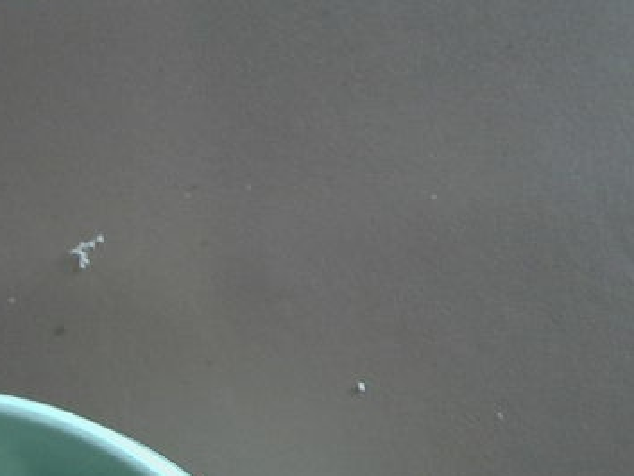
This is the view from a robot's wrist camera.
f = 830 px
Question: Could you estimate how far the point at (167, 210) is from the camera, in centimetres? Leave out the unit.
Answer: 20

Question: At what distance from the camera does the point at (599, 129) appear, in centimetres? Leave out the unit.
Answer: 19

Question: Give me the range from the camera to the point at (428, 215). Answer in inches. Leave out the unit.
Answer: 7

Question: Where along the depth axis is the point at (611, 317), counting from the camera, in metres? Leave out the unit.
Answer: 0.18

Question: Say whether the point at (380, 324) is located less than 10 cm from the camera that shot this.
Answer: Nope.

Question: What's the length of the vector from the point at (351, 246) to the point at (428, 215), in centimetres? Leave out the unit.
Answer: 2

